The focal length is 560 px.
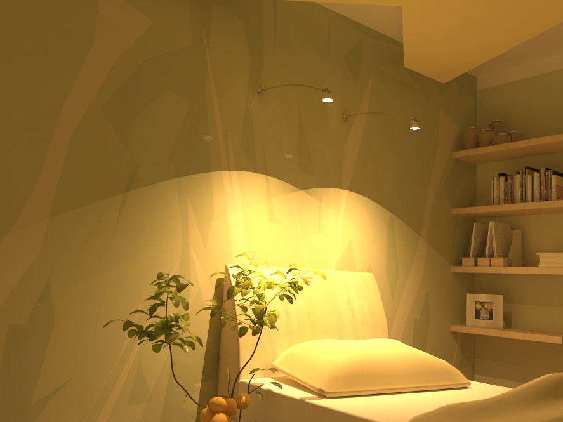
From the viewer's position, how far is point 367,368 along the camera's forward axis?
90.8 inches

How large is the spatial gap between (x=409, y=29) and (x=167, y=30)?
4.07 ft

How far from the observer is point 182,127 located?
2.61 m

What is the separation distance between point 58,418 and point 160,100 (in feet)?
4.57

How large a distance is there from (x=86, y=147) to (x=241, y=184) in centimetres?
78

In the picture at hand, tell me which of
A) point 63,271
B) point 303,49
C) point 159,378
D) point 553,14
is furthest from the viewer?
point 303,49

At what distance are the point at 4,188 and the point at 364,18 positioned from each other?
88.5 inches

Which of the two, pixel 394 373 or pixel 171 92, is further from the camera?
pixel 171 92

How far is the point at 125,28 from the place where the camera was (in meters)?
2.47

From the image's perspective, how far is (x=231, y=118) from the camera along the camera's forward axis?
2790 millimetres

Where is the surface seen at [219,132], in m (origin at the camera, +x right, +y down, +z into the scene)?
(-0.30, -0.38, 2.74)

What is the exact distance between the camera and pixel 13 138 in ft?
7.05

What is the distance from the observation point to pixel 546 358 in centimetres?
359

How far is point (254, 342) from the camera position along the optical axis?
8.40ft

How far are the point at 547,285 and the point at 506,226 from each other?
454 mm

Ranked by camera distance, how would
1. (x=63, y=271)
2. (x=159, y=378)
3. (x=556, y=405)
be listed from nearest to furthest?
(x=556, y=405) < (x=63, y=271) < (x=159, y=378)

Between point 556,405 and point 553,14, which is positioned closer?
point 556,405

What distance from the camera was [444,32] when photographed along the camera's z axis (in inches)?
116

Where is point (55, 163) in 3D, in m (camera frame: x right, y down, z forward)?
(-0.90, -0.19, 2.24)

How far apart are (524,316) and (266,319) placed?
2269mm

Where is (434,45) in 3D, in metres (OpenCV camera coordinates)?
(0.84, -0.91, 3.12)

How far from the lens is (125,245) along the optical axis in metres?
2.40

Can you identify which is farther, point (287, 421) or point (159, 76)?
point (159, 76)
